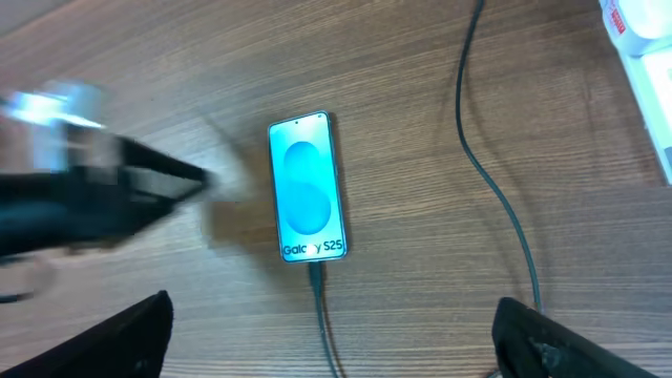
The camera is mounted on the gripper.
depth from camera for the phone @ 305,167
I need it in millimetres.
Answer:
345 millimeters
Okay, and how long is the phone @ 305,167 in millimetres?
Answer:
145 millimeters
